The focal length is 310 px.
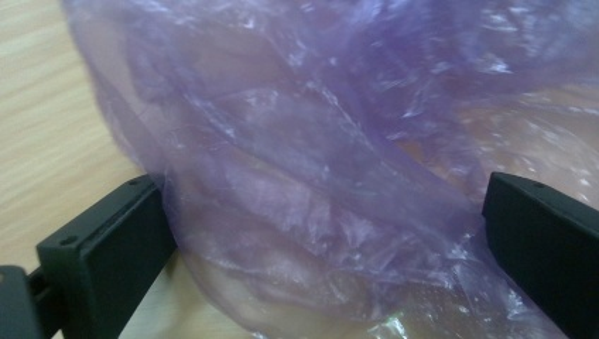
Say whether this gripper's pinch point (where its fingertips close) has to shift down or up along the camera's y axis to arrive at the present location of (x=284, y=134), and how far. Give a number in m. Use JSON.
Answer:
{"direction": "up", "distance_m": 0.017}

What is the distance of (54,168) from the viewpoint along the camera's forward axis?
107mm

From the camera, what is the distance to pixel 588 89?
108 millimetres

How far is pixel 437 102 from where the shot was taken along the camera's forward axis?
10.3 centimetres

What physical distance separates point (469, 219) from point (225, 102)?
0.08 m

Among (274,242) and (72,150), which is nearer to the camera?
(274,242)

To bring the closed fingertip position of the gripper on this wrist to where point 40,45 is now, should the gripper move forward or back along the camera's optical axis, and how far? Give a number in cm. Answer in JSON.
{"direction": "forward", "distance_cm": 2.0}

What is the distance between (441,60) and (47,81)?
0.16m

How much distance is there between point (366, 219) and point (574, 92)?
91 millimetres

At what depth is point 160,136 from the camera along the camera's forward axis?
0.10 metres

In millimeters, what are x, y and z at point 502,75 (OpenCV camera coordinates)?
(74, -34, 111)

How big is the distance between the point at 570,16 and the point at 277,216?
0.15m

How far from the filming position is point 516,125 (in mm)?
101

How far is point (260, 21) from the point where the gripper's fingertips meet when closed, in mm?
70

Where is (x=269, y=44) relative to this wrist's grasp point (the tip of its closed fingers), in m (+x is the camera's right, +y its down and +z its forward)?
(-0.021, -0.053, 0.001)

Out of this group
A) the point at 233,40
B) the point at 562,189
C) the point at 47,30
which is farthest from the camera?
the point at 47,30

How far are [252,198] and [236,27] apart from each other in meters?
0.07

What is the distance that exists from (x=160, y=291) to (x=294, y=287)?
42 mm

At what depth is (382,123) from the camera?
9.9cm

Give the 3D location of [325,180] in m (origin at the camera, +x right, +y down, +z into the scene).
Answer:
(0.008, 0.003, 0.090)

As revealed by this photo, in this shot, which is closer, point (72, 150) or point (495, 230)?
point (495, 230)

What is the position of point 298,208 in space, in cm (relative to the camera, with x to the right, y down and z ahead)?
(0.0, 1.1, 8.7)

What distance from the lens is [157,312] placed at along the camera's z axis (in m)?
0.09

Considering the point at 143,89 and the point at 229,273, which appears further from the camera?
the point at 143,89

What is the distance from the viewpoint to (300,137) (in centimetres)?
9.7

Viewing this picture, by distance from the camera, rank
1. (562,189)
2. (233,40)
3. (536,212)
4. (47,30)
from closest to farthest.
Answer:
(536,212), (562,189), (233,40), (47,30)

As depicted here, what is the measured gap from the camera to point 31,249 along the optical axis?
3.75 inches
